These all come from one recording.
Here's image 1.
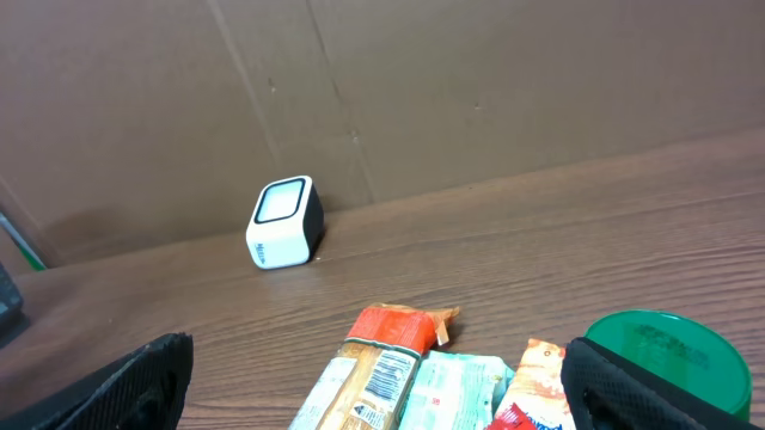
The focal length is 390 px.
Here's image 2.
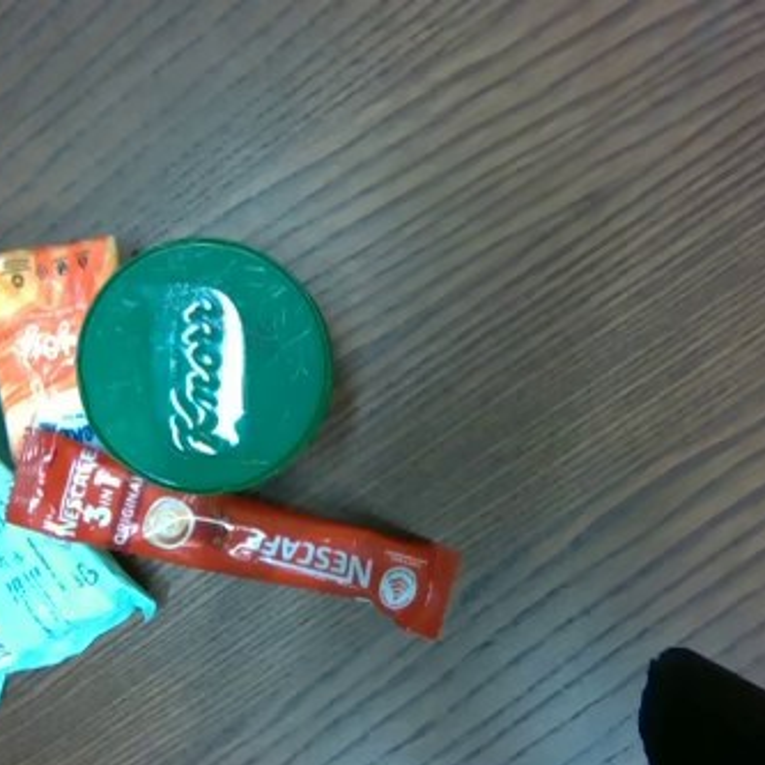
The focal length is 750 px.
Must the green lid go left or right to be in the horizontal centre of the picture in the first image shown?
Left.
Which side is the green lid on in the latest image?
Left.
